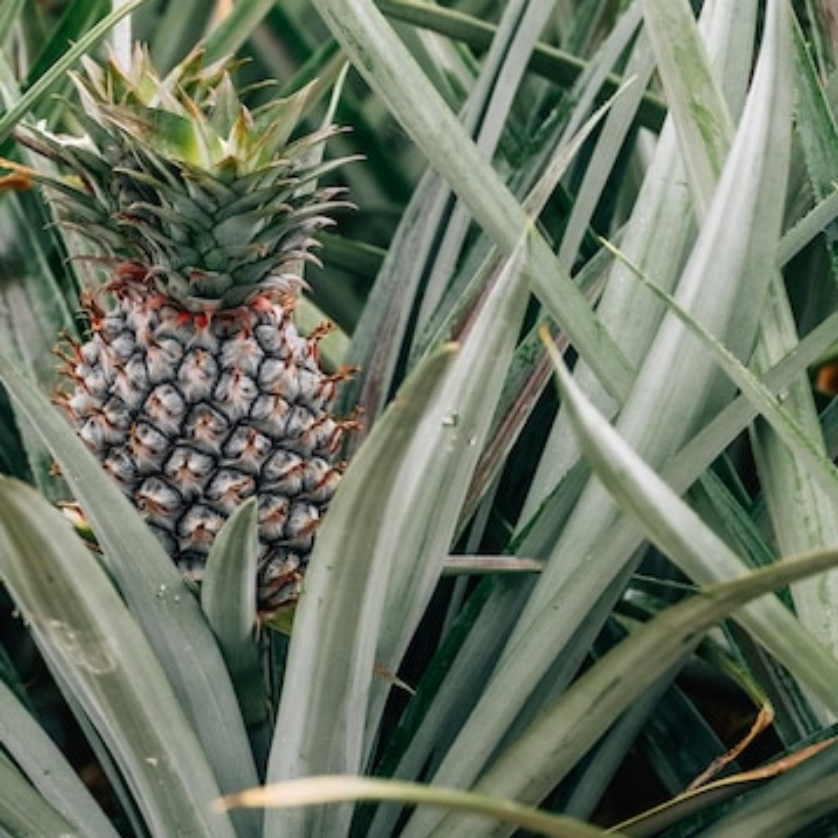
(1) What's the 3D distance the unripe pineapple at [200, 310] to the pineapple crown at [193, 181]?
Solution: About 70 millimeters
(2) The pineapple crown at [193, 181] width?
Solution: About 123 millimeters
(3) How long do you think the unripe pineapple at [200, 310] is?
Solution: About 242 millimeters
